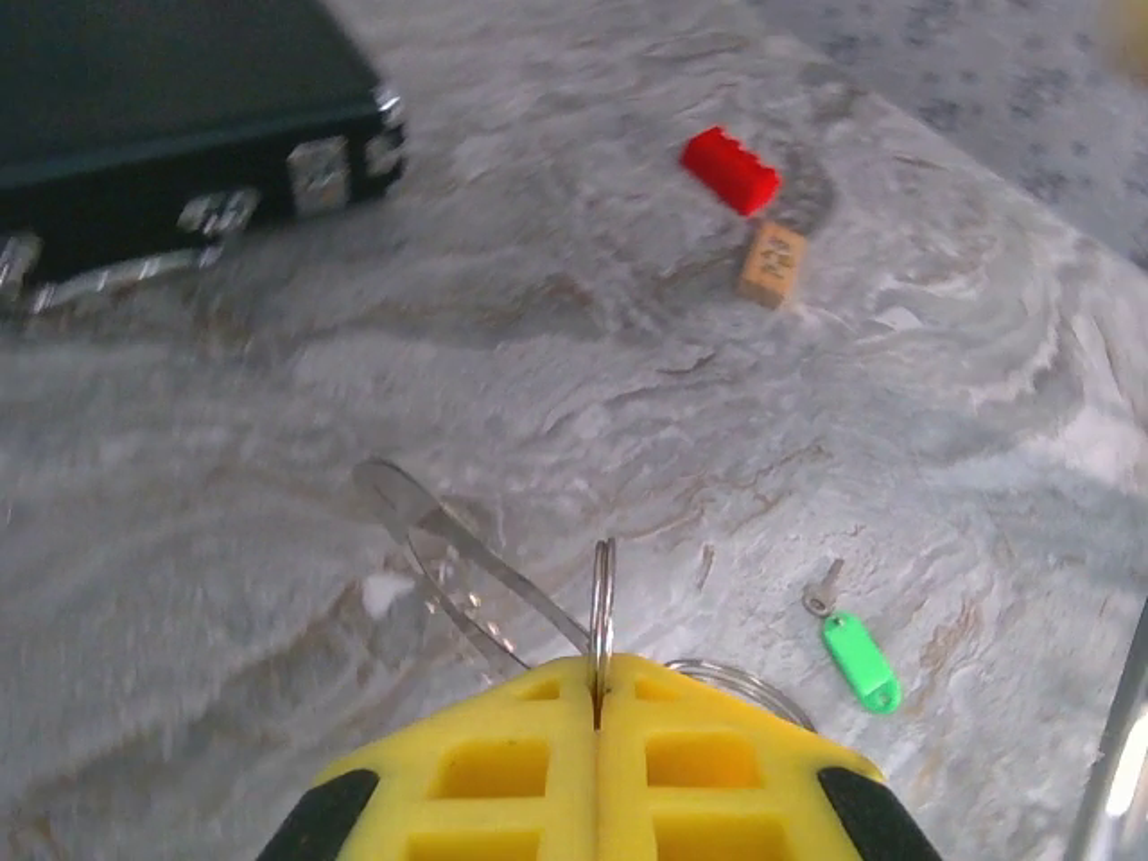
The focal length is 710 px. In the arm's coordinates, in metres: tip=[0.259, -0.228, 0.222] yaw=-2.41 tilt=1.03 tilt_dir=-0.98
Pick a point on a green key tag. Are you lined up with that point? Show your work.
Green key tag: pixel (858, 659)
Spot straight below the gripper: (467, 813)
Gap right in the picture ≈ 0.174 m
Gap up in the picture ≈ 0.067 m
Picture right, in the arm's axes = (cos(yaw), sin(yaw)) = (cos(-2.41), sin(-2.41)) = (-0.744, -0.668)
Picture up, in the arm's axes = (-sin(yaw), cos(yaw)) = (0.668, -0.744)
Move = gap right × picture right + gap up × picture up = 0.174 × (-0.744, -0.668) + 0.067 × (0.668, -0.744) = (-0.085, -0.166) m
Goal = tip + move = (0.259, -0.228) + (-0.085, -0.166) = (0.174, -0.394) m
Distance to move = √((-0.085)² + (-0.166)²) = 0.186 m
Lined up (within 0.02 m)? 0.186 ≥ 0.02, so no
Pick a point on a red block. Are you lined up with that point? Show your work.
Red block: pixel (747, 183)
Spot straight below the gripper: (467, 813)
Gap right in the picture ≈ 0.148 m
Gap up in the picture ≈ 0.370 m
Picture right, in the arm's axes = (cos(yaw), sin(yaw)) = (cos(-2.41), sin(-2.41)) = (-0.744, -0.668)
Picture up, in the arm's axes = (-sin(yaw), cos(yaw)) = (0.668, -0.744)
Move = gap right × picture right + gap up × picture up = 0.148 × (-0.744, -0.668) + 0.370 × (0.668, -0.744) = (0.137, -0.374) m
Goal = tip + move = (0.259, -0.228) + (0.137, -0.374) = (0.396, -0.602) m
Distance to move = √(0.137² + (-0.374)²) = 0.398 m
Lined up (within 0.02 m)? 0.398 ≥ 0.02, so no
